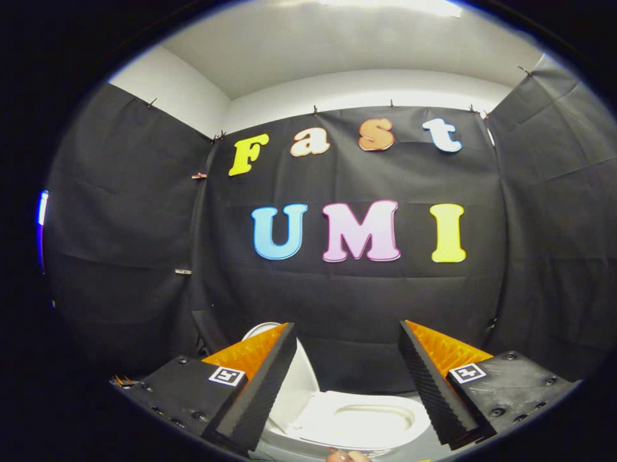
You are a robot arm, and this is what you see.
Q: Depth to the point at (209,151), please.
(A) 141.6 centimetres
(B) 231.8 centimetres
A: A
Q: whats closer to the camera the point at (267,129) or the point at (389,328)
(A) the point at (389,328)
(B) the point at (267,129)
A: A
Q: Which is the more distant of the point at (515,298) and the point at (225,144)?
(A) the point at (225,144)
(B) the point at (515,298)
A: A
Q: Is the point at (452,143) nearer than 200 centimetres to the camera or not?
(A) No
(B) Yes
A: B
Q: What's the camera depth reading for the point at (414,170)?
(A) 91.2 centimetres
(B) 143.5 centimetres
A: A
